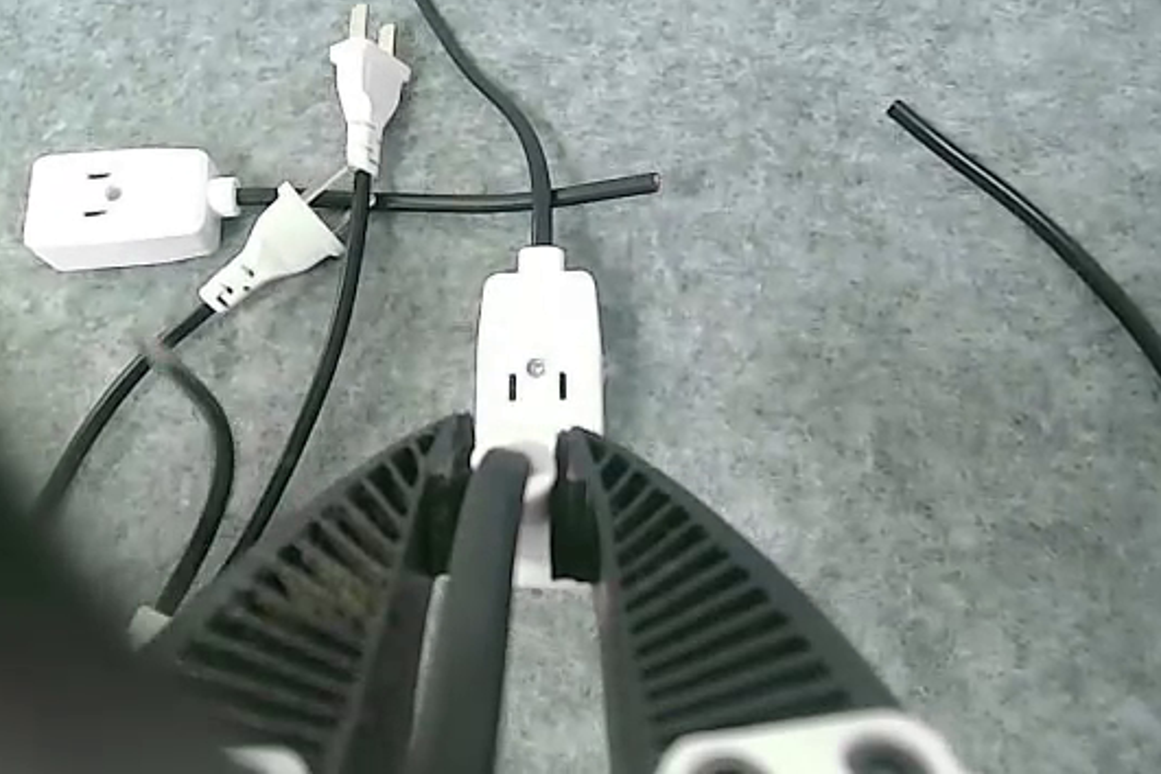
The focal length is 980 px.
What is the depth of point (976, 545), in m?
0.223
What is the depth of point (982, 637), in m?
0.216
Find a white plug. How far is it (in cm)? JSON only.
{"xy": [147, 204], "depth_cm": 27.4}
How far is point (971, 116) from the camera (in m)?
0.264
